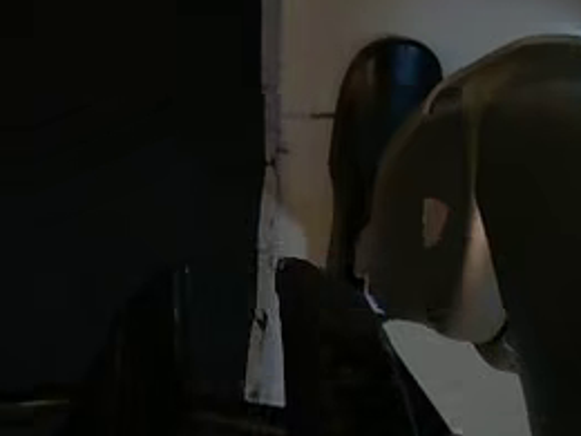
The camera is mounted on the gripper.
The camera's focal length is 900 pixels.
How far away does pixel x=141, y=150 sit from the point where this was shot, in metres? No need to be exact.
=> 0.56 m
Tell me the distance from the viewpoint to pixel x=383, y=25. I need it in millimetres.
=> 582 mm
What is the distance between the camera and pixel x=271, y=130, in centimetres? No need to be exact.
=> 59 cm
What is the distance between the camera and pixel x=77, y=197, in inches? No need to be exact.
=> 22 in
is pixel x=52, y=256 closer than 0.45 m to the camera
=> Nope
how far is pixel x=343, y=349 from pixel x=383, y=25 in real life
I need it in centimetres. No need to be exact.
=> 52 cm
